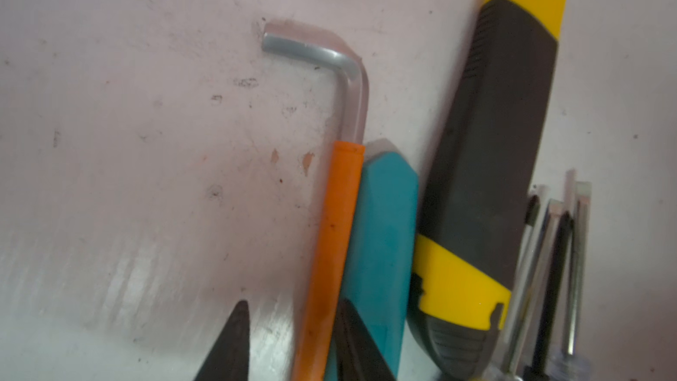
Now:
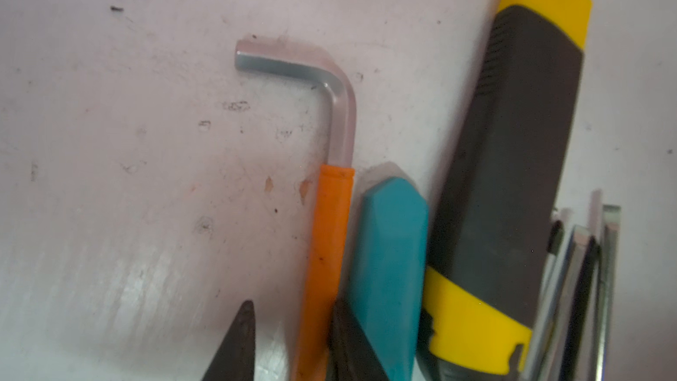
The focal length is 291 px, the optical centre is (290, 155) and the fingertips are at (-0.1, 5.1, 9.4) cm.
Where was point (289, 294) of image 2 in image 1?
[291, 259]
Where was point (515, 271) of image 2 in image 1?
[496, 235]
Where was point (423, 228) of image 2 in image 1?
[414, 199]
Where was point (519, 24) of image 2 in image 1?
[502, 14]
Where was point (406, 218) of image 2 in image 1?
[398, 189]
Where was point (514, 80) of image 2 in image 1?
[496, 65]
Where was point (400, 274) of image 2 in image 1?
[393, 240]
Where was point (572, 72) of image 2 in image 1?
[548, 59]
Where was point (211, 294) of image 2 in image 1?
[220, 257]
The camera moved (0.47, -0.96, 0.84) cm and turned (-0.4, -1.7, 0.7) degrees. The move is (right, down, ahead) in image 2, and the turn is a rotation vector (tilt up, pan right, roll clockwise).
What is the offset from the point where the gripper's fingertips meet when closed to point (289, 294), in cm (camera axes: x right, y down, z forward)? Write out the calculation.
In image 1: (291, 259)
Lens distortion: small
Without the rotation = (291, 259) rotated by (0.4, 1.7, -0.7) degrees = (301, 257)
Shift in y = 257 − 294 = -37 px
Pixels from centre = 257 − 155 = 102 px
Depth = (focal length × move down − pixels from centre × move ahead) / shift = (291 × (-0.96) − 102 × 0.84) / (-37) = (-279.36 − 85.68) / (-37) = -365.04 / (-37) = 9.9 cm
Right of the camera ≈ 0.0 cm
Down from the camera ≈ 4.4 cm
From the fingertips = (right, down, depth) − fingertips = (0.0, 4.4, 9.9) − (-0.1, 5.1, 9.4) = (0.1, -0.7, 0.5) cm
Between the fingers? maybe
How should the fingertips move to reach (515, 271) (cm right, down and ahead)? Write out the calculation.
In image 1: (496, 235)
Lens distortion: small
Without the rotation = (496, 235) rotated by (0.4, 1.7, -0.7) degrees = (510, 232)
Shift in y = 232 − 271 = -39 px
Pixels from centre = 232 − 155 = 77 px
Depth = (focal length × move down − pixels from centre × move ahead) / shift = (291 × (-0.96) − 77 × 0.84) / (-39) = (-279.36 − 64.68) / (-39) = -344.04 / (-39) = 8.8 cm
Right of the camera ≈ 6.8 cm
Down from the camera ≈ 3.3 cm
From the fingertips = (right, down, depth) − fingertips = (6.8, 3.3, 8.8) − (-0.1, 5.1, 9.4) = (6.9, -1.8, -0.6) cm
Between the fingers? no
